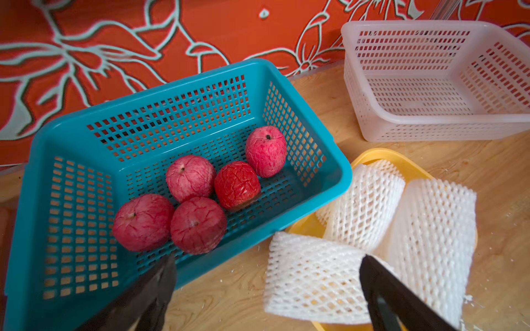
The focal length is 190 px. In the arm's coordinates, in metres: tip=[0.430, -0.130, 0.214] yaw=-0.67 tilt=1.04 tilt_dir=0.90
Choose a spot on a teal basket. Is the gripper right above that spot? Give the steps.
Teal basket: at (103, 153)
Spot straight below the gripper: (268, 275)
Gap right in the image: about -0.264 m
Gap up in the image: about 0.163 m
Image right, in the arm's axes = (cos(yaw), sin(yaw)) = (cos(-0.67), sin(-0.67)) = (0.784, -0.621)
Image up, in the arm's axes = (-sin(yaw), cos(yaw)) = (0.621, 0.784)
Move = gap right * image right + gap up * image up = -0.264 * (0.784, -0.621) + 0.163 * (0.621, 0.784) = (-0.106, 0.292) m
Target = tip + move = (0.430, -0.130) + (-0.106, 0.292) = (0.324, 0.162) m
Distance to move = sqrt((-0.106)^2 + 0.292^2) = 0.311 m
Lined up (within 0.02 m)? 0.311 >= 0.02, so no
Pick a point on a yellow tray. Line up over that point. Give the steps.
Yellow tray: at (409, 171)
Spot straight below the gripper: (268, 275)
Gap right in the image: about 0.215 m
Gap up in the image: about 0.128 m
Image right, in the arm's axes = (cos(yaw), sin(yaw)) = (cos(-0.67), sin(-0.67)) = (0.784, -0.621)
Image up, in the arm's axes = (-sin(yaw), cos(yaw)) = (0.621, 0.784)
Move = gap right * image right + gap up * image up = 0.215 * (0.784, -0.621) + 0.128 * (0.621, 0.784) = (0.248, -0.033) m
Target = tip + move = (0.430, -0.130) + (0.248, -0.033) = (0.678, -0.163) m
Distance to move = sqrt(0.248^2 + (-0.033)^2) = 0.250 m
Lined up before the move (within 0.02 m)? 0.250 >= 0.02, so no
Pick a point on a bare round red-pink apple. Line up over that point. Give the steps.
Bare round red-pink apple: at (142, 221)
Spot straight below the gripper: (268, 275)
Gap right in the image: about -0.154 m
Gap up in the image: about 0.056 m
Image right, in the arm's axes = (cos(yaw), sin(yaw)) = (cos(-0.67), sin(-0.67)) = (0.784, -0.621)
Image up, in the arm's axes = (-sin(yaw), cos(yaw)) = (0.621, 0.784)
Move = gap right * image right + gap up * image up = -0.154 * (0.784, -0.621) + 0.056 * (0.621, 0.784) = (-0.086, 0.140) m
Target = tip + move = (0.430, -0.130) + (-0.086, 0.140) = (0.344, 0.010) m
Distance to move = sqrt((-0.086)^2 + 0.140^2) = 0.164 m
Lined up before the move (within 0.02 m)? 0.164 >= 0.02, so no
